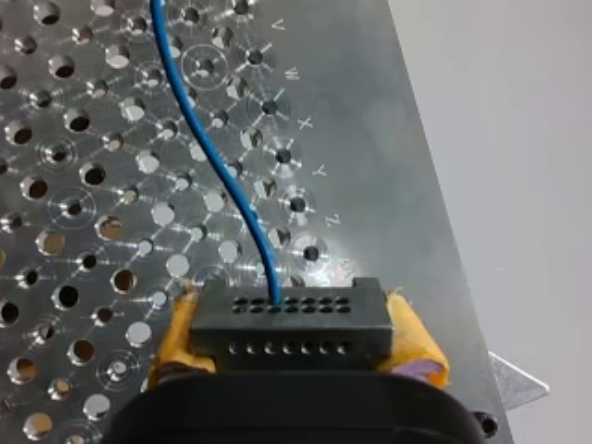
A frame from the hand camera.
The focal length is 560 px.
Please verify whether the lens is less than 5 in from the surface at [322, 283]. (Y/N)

N

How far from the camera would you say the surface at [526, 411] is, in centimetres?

roughly 25.3 cm

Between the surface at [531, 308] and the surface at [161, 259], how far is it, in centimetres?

roughly 17.1 cm

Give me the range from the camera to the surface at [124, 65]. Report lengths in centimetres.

roughly 20.6 cm

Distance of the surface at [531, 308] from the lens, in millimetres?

roughly 261 mm

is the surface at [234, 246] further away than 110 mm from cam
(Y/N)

Y

